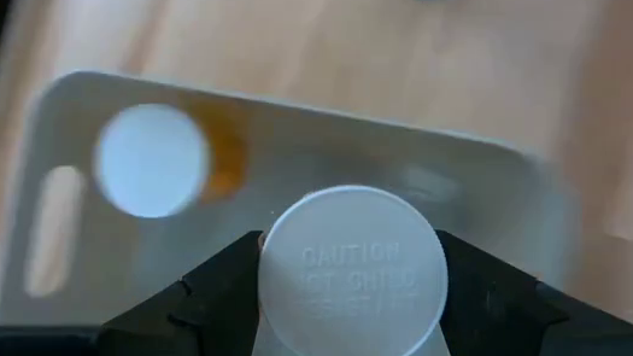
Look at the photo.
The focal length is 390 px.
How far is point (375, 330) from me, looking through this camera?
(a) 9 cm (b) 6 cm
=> (a)
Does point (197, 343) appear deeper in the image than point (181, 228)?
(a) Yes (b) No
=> (b)
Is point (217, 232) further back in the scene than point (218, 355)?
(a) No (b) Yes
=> (b)
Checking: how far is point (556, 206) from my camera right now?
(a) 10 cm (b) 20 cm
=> (b)
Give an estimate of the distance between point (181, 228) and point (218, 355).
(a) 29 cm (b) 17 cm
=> (b)
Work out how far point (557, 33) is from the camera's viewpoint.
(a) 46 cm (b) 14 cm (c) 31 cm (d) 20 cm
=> (d)
